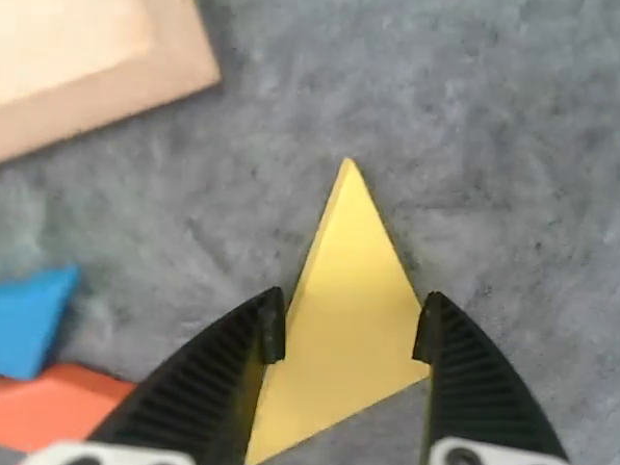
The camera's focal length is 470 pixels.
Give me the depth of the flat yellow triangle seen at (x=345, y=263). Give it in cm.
12.0 cm
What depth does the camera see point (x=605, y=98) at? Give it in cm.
12.6 cm
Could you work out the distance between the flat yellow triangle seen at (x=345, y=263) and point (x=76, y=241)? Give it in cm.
6.7 cm
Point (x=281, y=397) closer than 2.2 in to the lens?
no
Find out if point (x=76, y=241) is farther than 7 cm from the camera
yes
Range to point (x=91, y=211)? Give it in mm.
115 mm
